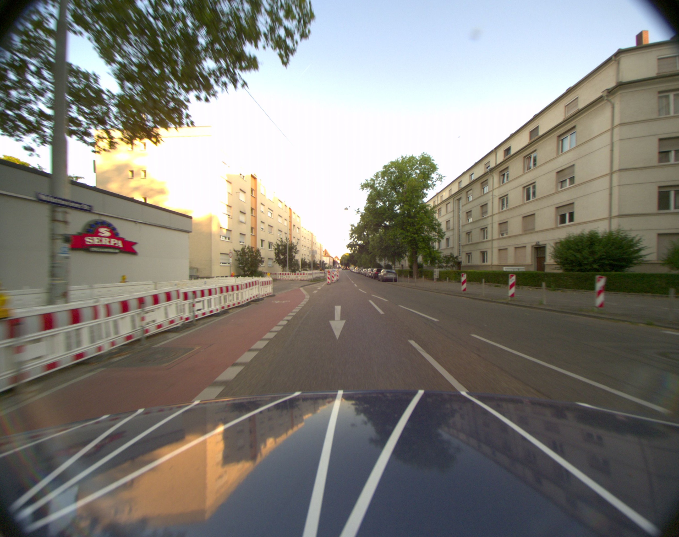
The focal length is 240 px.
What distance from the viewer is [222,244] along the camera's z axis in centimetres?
2573

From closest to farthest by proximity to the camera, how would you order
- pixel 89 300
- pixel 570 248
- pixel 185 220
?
1. pixel 89 300
2. pixel 185 220
3. pixel 570 248

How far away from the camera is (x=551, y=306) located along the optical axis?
9.72 metres

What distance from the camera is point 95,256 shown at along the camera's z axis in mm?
8692

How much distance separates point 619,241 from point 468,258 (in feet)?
72.1

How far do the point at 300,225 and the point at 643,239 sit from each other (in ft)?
177

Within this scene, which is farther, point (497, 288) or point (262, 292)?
point (497, 288)

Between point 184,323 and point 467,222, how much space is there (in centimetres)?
3760

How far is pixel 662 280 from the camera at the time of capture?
10.6 metres

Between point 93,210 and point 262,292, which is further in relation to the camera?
point 262,292

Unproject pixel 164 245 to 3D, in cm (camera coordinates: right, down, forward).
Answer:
(-868, -128, 1176)

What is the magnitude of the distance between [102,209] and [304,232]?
220 feet

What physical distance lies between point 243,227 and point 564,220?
33.9m

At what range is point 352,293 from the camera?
16637 millimetres

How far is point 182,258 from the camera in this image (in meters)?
12.8

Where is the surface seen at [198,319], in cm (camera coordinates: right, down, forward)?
(-446, 152, 749)

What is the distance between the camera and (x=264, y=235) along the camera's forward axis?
37.1m

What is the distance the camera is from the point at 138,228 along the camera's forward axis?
10.4 metres

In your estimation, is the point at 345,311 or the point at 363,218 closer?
the point at 345,311

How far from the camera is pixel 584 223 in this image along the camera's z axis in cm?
1784

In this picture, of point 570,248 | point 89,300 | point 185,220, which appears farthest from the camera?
point 570,248

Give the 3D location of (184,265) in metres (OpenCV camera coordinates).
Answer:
(-8.54, -0.31, 13.05)

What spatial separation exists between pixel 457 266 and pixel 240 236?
3049 centimetres
